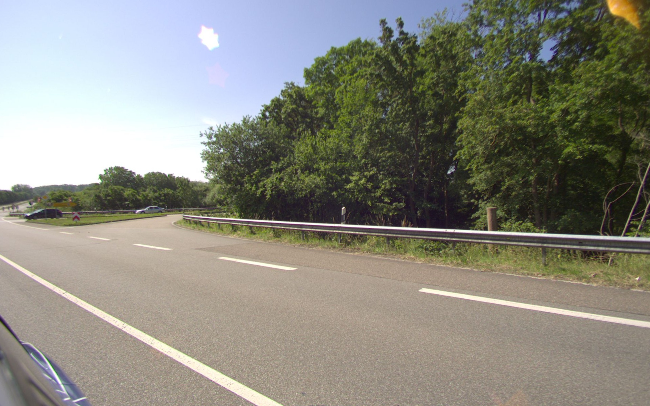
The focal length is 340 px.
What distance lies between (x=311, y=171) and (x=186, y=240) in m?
13.2

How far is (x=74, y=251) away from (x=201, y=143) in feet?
63.9

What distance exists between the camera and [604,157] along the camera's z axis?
18.0m

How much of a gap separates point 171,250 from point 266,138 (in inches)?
712

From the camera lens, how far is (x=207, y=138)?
1170 inches

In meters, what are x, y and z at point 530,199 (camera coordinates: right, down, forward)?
(11.74, -0.11, 18.83)

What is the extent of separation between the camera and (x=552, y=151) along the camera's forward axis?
16.3 m

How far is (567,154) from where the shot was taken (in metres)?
13.7

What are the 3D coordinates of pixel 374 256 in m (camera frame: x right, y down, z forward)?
(1.51, 1.47, 9.37)

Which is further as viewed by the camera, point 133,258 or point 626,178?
point 626,178

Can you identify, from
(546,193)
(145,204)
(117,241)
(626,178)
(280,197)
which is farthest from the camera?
(145,204)

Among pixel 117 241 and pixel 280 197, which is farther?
pixel 280 197

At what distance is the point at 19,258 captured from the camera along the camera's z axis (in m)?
10.1

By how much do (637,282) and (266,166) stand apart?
24292 millimetres

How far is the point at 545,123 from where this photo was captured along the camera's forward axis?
596 inches

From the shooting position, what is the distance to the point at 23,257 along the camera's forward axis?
10297 mm

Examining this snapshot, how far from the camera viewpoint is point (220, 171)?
27.2 meters

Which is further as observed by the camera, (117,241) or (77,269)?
(117,241)

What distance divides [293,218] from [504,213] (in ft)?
50.7

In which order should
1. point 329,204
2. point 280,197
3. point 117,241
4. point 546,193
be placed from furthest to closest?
point 280,197
point 329,204
point 546,193
point 117,241

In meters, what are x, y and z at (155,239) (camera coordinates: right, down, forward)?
(-7.57, 1.70, 15.53)

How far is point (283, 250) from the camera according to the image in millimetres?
10823

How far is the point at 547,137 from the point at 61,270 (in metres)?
20.0
